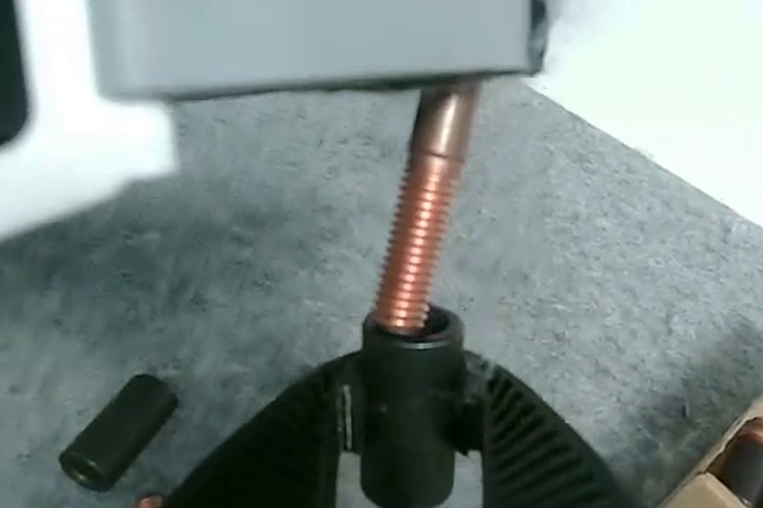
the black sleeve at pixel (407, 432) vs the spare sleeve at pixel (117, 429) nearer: the black sleeve
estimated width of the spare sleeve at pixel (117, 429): 0.017 m
